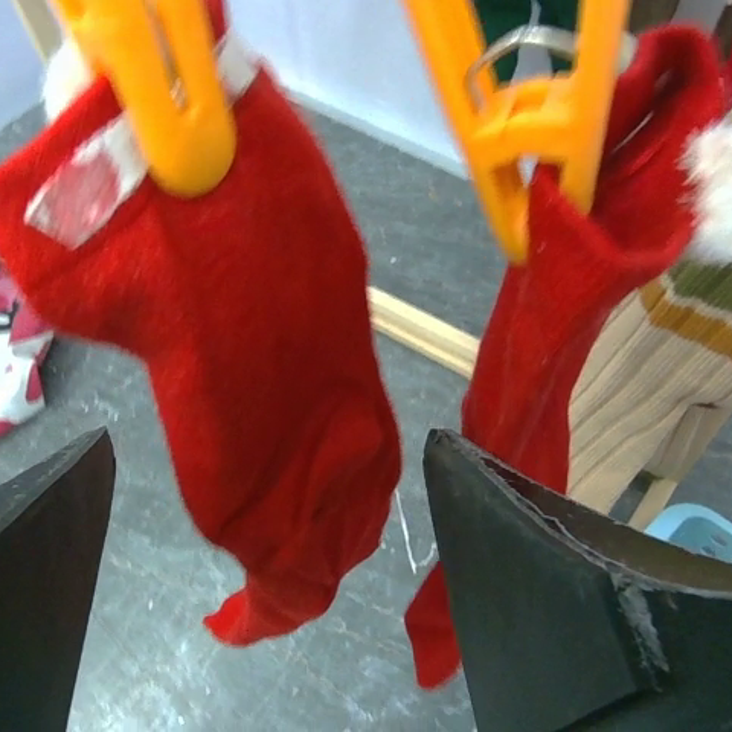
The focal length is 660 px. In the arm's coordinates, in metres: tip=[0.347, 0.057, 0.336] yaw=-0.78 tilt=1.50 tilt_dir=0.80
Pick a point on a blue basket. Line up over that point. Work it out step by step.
Blue basket: at (690, 525)
Spot straight below the gripper: (352, 688)
Error right in the picture ~ 0.193 m
Error up in the picture ~ 0.063 m
Picture right, in the arm's axes = (cos(yaw), sin(yaw)) = (cos(-0.78), sin(-0.78)) = (0.711, -0.703)
Picture up, in the arm's axes = (-sin(yaw), cos(yaw)) = (0.703, 0.711)
Move = error right * picture right + error up * picture up = 0.193 * (0.711, -0.703) + 0.063 * (0.703, 0.711) = (0.182, -0.091) m
Target = tip + move = (0.347, 0.057) + (0.182, -0.091) = (0.529, -0.034) m
Distance to move = sqrt(0.182**2 + (-0.091)**2) = 0.203 m
Lined up before the move (within 0.02 m)? 0.203 >= 0.02, so no
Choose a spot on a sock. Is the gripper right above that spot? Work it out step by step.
Sock: at (703, 334)
Spot straight below the gripper: (352, 688)
Error right in the picture ~ 0.170 m
Error up in the picture ~ 0.102 m
Picture right, in the arm's axes = (cos(yaw), sin(yaw)) = (cos(-0.78), sin(-0.78)) = (0.711, -0.703)
Picture up, in the arm's axes = (-sin(yaw), cos(yaw)) = (0.703, 0.711)
Move = error right * picture right + error up * picture up = 0.170 * (0.711, -0.703) + 0.102 * (0.703, 0.711) = (0.193, -0.047) m
Target = tip + move = (0.347, 0.057) + (0.193, -0.047) = (0.540, 0.010) m
Distance to move = sqrt(0.193**2 + (-0.047)**2) = 0.199 m
Lined up (within 0.02 m)? 0.199 >= 0.02, so no
